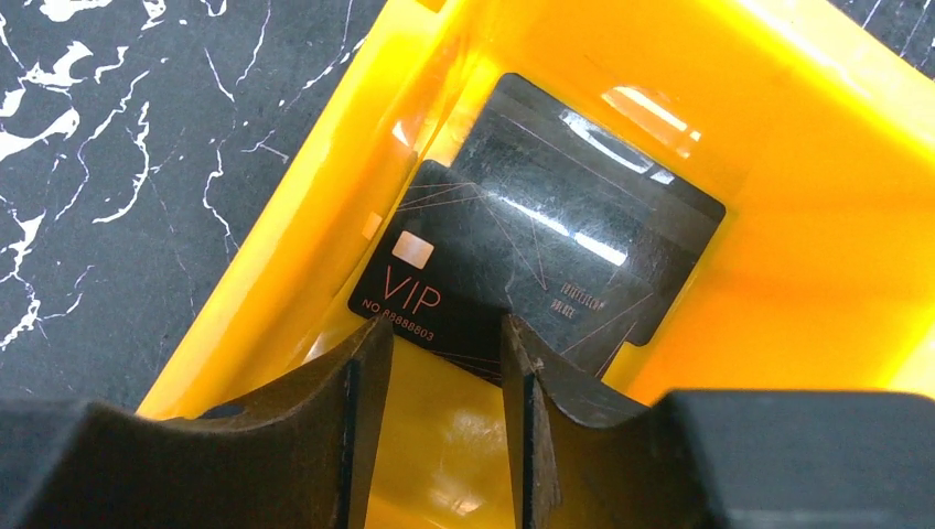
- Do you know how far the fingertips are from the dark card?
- roughly 0.046 metres
